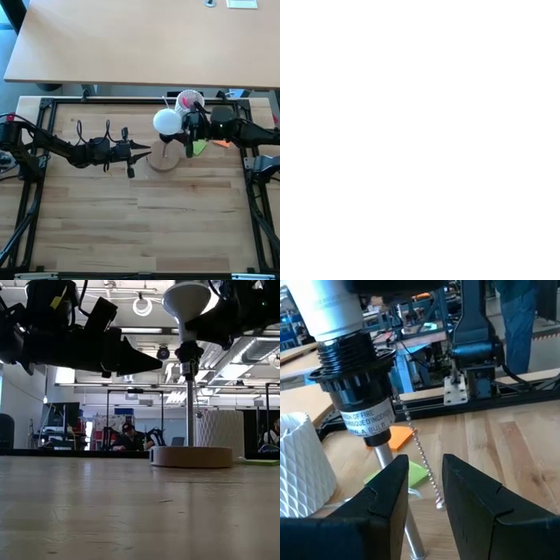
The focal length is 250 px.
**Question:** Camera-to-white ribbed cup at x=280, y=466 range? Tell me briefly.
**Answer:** About 0.30 m from the camera.

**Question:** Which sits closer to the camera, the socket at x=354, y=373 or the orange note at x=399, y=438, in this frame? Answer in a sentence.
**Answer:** The socket is nearer.

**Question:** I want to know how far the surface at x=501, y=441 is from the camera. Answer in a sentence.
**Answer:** It's 0.41 m away.

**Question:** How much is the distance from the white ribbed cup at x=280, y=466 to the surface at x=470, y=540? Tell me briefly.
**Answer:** 0.30 m or so.

